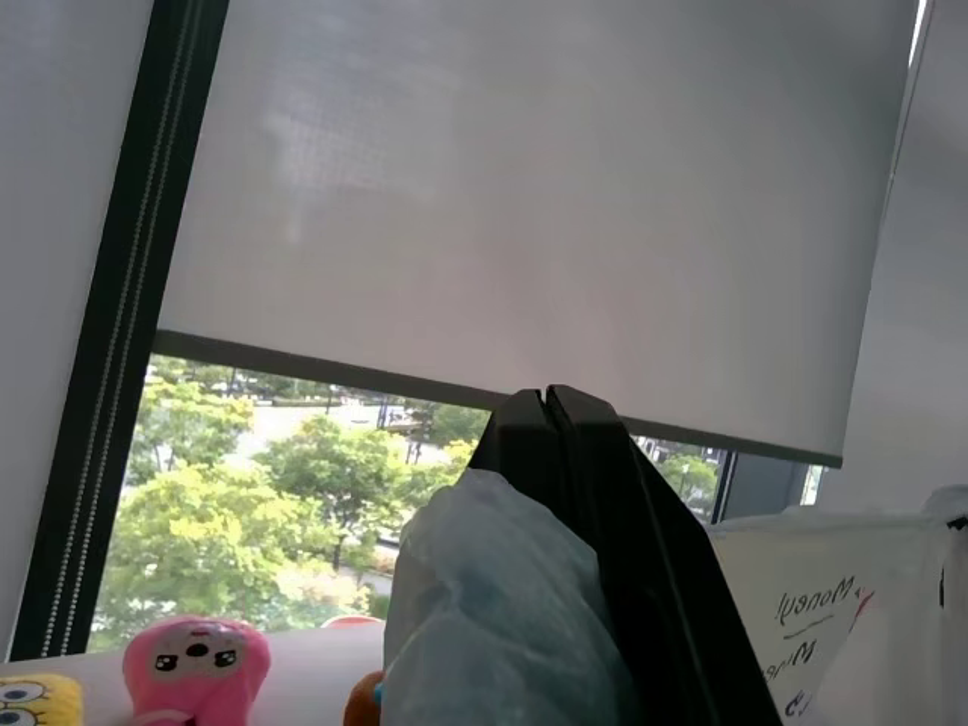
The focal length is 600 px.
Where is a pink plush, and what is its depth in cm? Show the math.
Location: (195, 667)
Edges: (123, 670), (268, 670)
Apparent size = 268 - 123 = 145 px
True size: about 8.9 cm
Distance from the camera = focal length * true size / apparent size = 600 * 8.9 / 145 = 36.8 cm
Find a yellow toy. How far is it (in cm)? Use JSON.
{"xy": [32, 702], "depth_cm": 32.1}
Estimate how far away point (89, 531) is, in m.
0.489
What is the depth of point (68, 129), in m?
0.450
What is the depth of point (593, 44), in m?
0.726
